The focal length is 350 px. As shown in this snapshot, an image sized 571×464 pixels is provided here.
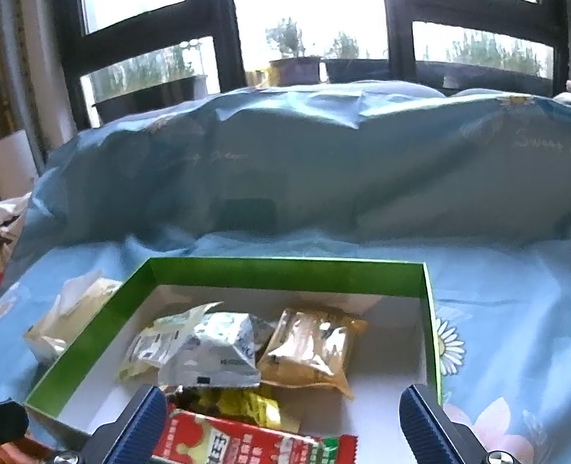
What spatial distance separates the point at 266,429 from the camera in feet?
0.63

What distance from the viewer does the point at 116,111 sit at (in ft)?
4.14

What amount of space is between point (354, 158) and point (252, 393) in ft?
1.23

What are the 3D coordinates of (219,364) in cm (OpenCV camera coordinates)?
(-4.5, 8.8, 22.2)

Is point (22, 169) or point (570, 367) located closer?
point (570, 367)

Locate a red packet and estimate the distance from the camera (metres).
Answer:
(254, 454), 0.181 metres

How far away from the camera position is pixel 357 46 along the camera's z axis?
1.12m

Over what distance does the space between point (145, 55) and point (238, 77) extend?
392 mm

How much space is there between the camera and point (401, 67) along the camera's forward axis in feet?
3.41

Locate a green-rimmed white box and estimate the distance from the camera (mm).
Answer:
(288, 269), 311 mm

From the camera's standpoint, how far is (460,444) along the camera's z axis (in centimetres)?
6.9

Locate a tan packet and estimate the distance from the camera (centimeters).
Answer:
[311, 351], 25.2 centimeters

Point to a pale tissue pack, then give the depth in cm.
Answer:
(71, 314), 29.8 cm

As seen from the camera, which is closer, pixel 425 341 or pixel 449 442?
pixel 449 442

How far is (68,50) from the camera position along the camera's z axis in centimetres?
108.1

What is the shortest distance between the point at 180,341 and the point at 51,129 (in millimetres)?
1299

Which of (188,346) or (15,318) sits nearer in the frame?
(188,346)

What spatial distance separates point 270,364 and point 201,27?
1.19 meters

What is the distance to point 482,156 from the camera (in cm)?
46.3

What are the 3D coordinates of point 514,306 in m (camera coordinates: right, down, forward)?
(0.236, 0.067, 0.302)

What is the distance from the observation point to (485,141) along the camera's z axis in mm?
464
